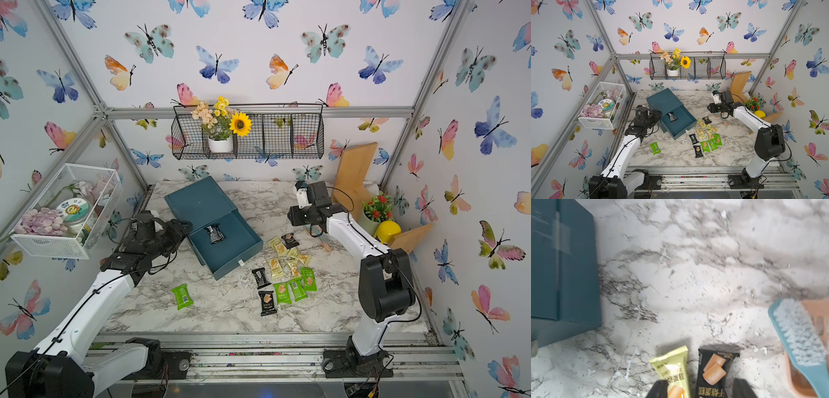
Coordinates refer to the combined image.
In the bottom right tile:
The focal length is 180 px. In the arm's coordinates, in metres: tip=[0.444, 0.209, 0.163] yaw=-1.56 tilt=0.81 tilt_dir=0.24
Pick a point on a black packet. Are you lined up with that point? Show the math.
Black packet: at (712, 380)
Where the gripper would land, going straight down: (722, 371)
Error right in the image: about -0.011 m
Error up in the image: about -0.009 m
Image right, in the arm's axes = (cos(yaw), sin(yaw)) = (cos(-1.56), sin(-1.56)) = (0.011, -1.000)
Image up, in the arm's axes = (-sin(yaw), cos(yaw)) = (1.000, 0.011)
Move = error right * image right + error up * image up = -0.011 * (0.011, -1.000) + (-0.009) * (1.000, 0.011) = (-0.009, 0.011) m
New position = tip + move = (0.444, 0.209) + (-0.009, 0.011) = (0.435, 0.220) m
Length of the move = sqrt((-0.009)^2 + 0.011^2) = 0.014 m
Lined up (within 0.02 m)? 0.014 < 0.02, so yes
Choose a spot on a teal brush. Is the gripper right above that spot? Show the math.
Teal brush: at (798, 335)
Where the gripper would land, going straight down: (722, 371)
Error right in the image: about 0.081 m
Error up in the image: about 0.036 m
Image right, in the arm's axes = (cos(yaw), sin(yaw)) = (cos(-1.56), sin(-1.56)) = (0.011, -1.000)
Image up, in the arm's axes = (-sin(yaw), cos(yaw)) = (1.000, 0.011)
Move = error right * image right + error up * image up = 0.081 * (0.011, -1.000) + 0.036 * (1.000, 0.011) = (0.037, -0.081) m
New position = tip + move = (0.444, 0.209) + (0.037, -0.081) = (0.481, 0.128) m
Length of the move = sqrt(0.037^2 + (-0.081)^2) = 0.089 m
Lined up (within 0.02 m)? 0.089 >= 0.02, so no
